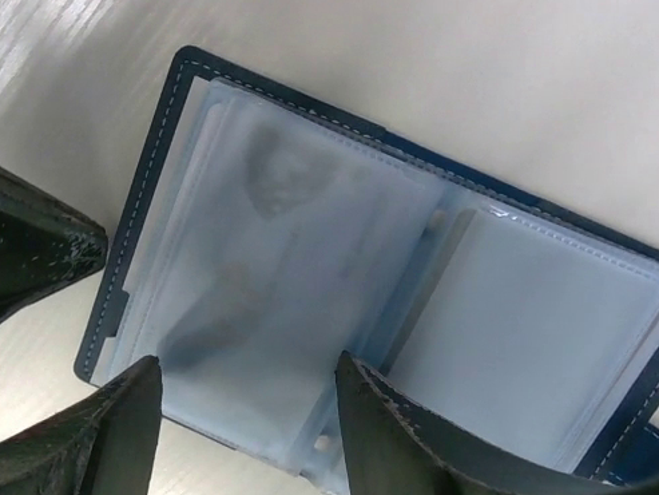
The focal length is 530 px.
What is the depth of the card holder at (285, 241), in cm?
15.3
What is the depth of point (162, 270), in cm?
15.3
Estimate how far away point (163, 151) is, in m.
0.146
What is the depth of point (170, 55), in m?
0.140
